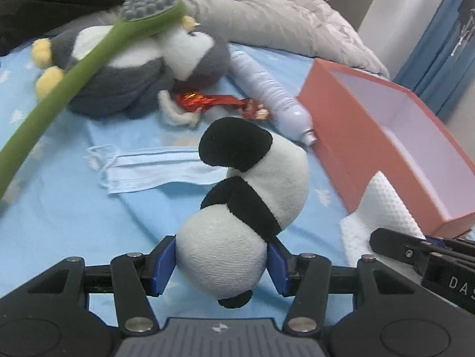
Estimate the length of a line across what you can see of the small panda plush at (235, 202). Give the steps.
Actual size ≈ 8.8 cm
Edge pixels: (191, 283), (273, 134)
Size in pixels = sqrt((273 - 191)^2 + (283 - 134)^2) = 170 px
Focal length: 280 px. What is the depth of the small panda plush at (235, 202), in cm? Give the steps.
Distance = focal length * actual size / size in pixels = 280 * 8.8 / 170 = 14.5 cm
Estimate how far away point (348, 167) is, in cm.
37.1
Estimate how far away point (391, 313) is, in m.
0.057
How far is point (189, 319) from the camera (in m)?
0.062
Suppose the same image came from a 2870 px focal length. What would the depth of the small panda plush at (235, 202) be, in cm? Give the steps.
Distance = focal length * actual size / size in pixels = 2870 * 8.8 / 170 = 148.6 cm
